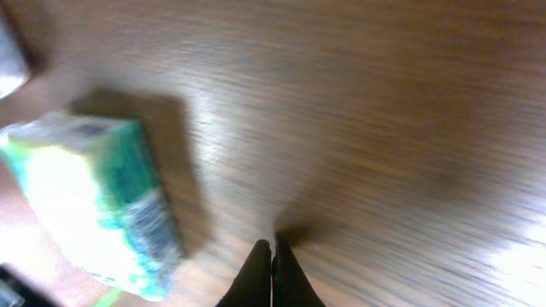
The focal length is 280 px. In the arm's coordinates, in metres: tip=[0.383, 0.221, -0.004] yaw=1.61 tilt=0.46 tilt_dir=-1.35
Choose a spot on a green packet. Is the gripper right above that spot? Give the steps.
Green packet: at (78, 159)
Where the gripper would land: (272, 249)
Gap right in the image ~ -0.054 m
Gap up in the image ~ 0.035 m
Image right, in the arm's axes = (cos(yaw), sin(yaw)) = (cos(1.61), sin(1.61)) = (-0.039, 0.999)
Image up, in the arm's axes = (-sin(yaw), cos(yaw)) = (-0.999, -0.039)
Move = gap right * image right + gap up * image up = -0.054 * (-0.039, 0.999) + 0.035 * (-0.999, -0.039) = (-0.033, -0.055) m
Target = tip + move = (0.383, 0.221) + (-0.033, -0.055) = (0.350, 0.166) m
Length of the move = sqrt((-0.033)**2 + (-0.055)**2) = 0.064 m
Lined up (within 0.02 m)? 0.064 >= 0.02, so no
